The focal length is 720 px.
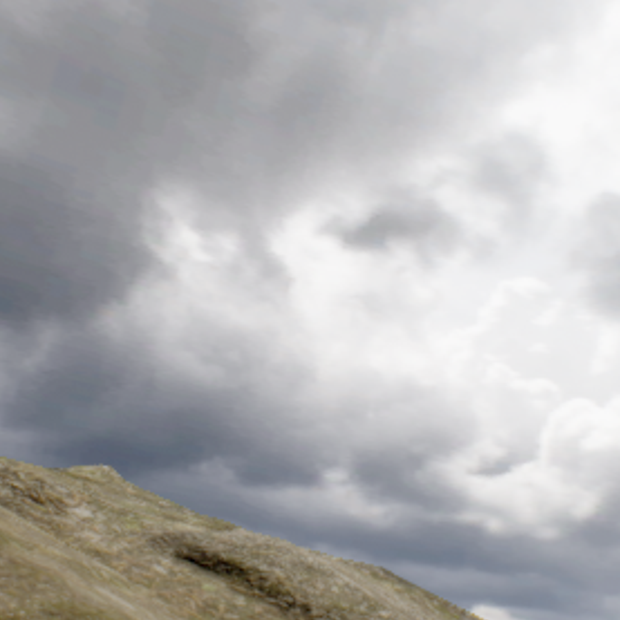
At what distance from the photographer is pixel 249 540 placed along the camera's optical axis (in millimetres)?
37964

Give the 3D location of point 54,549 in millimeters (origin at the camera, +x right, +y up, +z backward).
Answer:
(-5559, -5229, -15266)

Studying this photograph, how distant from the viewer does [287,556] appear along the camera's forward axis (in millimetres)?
36626

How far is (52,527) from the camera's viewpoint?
3262cm

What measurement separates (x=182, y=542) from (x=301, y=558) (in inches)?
242

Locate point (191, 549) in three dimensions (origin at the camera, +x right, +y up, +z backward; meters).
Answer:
(-6.05, -12.15, -35.71)

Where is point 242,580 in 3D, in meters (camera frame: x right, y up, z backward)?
(-3.17, -12.58, -32.81)

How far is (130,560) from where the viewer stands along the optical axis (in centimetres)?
3152

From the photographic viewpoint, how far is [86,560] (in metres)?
16.2

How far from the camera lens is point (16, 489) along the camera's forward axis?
37678mm

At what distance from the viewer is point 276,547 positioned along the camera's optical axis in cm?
3757

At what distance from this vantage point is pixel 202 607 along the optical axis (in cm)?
2859

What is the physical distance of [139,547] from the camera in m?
34.0
